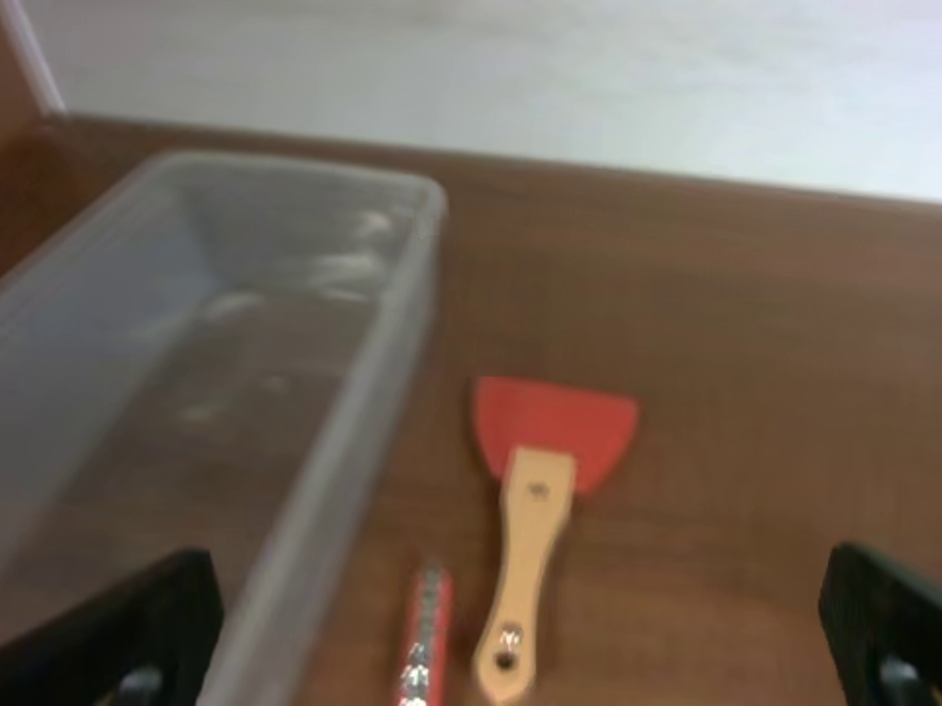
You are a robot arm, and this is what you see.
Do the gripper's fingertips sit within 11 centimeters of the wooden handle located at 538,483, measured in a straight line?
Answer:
nope
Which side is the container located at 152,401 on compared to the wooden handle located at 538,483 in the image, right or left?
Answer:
left
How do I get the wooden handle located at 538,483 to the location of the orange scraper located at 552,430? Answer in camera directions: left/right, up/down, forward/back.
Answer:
right 0.8 centimeters, up 2.5 centimeters, forward 2.7 centimeters
